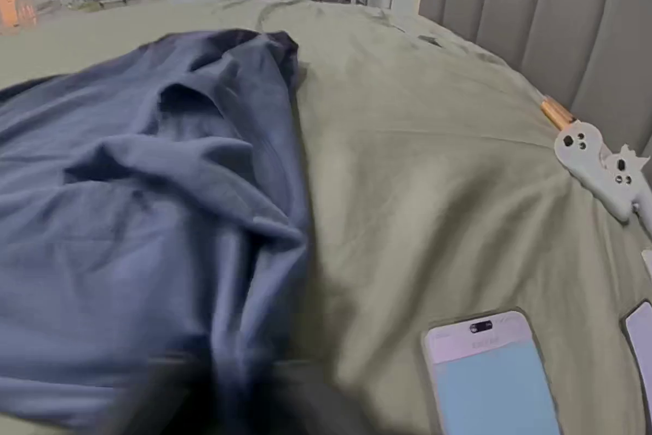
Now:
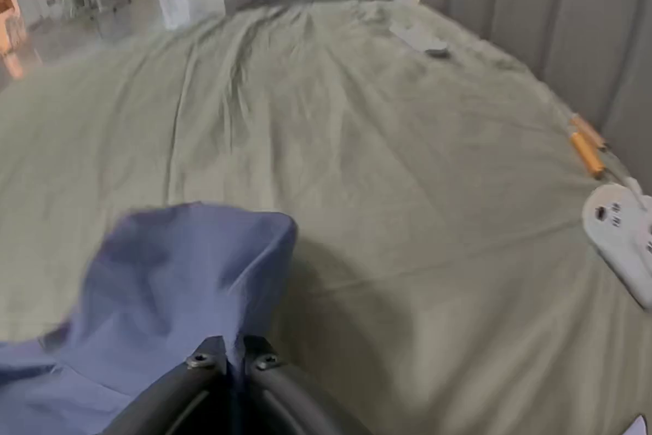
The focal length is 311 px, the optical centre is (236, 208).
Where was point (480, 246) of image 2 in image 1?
[463, 133]
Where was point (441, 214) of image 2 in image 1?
[430, 111]
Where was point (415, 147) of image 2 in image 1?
[406, 78]
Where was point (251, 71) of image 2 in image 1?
[270, 27]
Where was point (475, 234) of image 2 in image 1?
[459, 127]
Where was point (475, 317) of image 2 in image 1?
[468, 167]
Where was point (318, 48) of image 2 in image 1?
[327, 23]
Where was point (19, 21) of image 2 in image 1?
out of view
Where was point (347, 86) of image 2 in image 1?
[350, 43]
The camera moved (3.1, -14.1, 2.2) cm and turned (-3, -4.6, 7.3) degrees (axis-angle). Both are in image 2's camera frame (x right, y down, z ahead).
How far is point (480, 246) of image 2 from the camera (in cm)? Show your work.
In image 1: (463, 133)
Lens distortion: too large to triangulate
Estimated depth ≈ 19.5 cm
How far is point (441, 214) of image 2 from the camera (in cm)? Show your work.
In image 1: (430, 111)
Lens distortion: too large to triangulate
Estimated depth ≈ 22.1 cm
